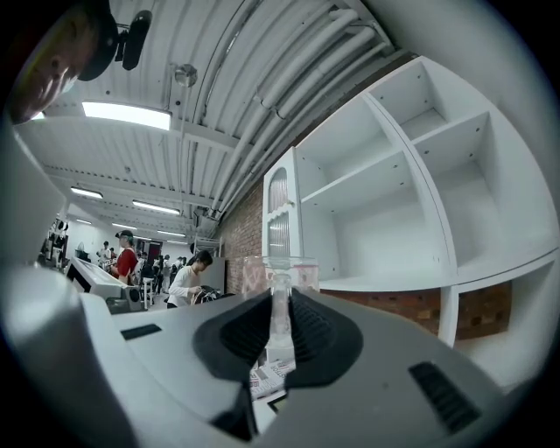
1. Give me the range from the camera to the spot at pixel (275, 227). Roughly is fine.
0.6m
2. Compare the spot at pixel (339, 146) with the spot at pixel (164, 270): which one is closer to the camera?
The spot at pixel (339, 146)
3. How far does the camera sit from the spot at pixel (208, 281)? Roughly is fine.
2.2m
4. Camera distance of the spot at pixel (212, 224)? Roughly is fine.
3.4m
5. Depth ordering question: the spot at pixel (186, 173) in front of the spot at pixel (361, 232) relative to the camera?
Nope
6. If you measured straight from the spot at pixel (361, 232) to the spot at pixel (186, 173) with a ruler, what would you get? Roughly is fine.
2.9m
